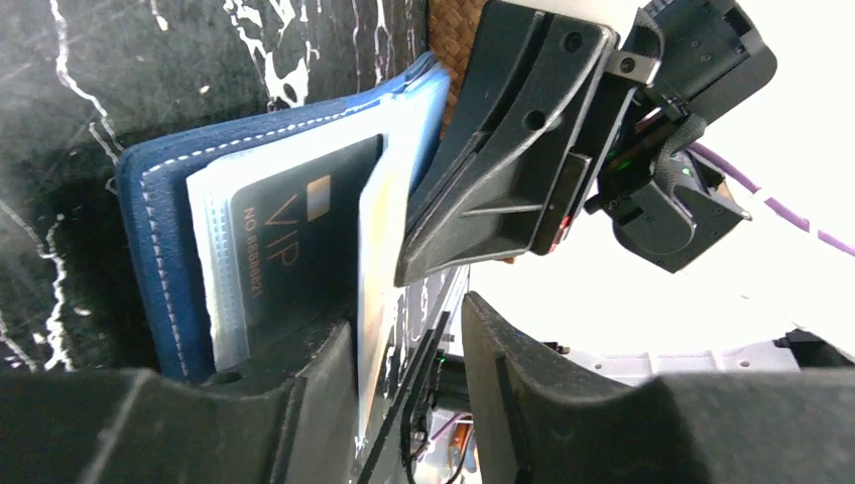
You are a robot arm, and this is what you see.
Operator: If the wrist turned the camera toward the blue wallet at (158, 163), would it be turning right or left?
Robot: left
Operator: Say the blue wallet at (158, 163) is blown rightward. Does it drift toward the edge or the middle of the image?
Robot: the middle
